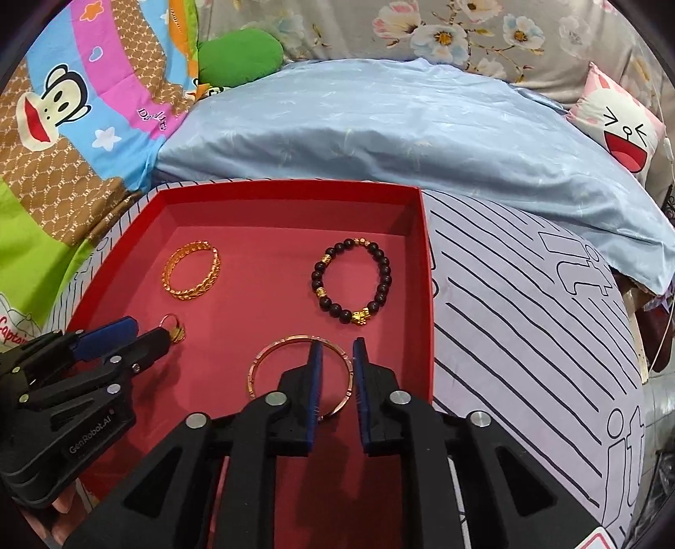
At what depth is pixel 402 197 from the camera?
181 mm

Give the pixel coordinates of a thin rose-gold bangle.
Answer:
(270, 359)

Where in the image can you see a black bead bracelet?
(352, 281)

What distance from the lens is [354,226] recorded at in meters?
0.205

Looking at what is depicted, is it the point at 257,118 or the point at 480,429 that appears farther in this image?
the point at 257,118

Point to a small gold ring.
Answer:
[175, 332]

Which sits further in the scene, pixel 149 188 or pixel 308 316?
pixel 149 188

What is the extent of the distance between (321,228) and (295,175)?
0.172 meters

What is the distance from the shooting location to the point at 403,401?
0.241ft

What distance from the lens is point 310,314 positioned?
0.554ft

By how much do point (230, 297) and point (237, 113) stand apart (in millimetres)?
406

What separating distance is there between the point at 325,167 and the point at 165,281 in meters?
0.243

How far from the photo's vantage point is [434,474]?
0.047m

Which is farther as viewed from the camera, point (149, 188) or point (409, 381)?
point (149, 188)

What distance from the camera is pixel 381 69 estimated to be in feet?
2.023

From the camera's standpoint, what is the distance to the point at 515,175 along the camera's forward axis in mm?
260

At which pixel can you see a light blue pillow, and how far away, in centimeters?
(380,127), 28.7 centimeters

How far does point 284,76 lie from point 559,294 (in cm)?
92.0

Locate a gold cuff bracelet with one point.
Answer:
(192, 270)

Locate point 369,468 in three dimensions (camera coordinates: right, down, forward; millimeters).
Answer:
(16, 95, 110)

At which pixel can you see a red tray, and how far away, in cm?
(426, 270), 13.6 cm

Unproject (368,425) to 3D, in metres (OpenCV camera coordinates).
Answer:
(0.009, 0.042, 0.069)

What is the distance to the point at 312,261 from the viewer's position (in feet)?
0.642
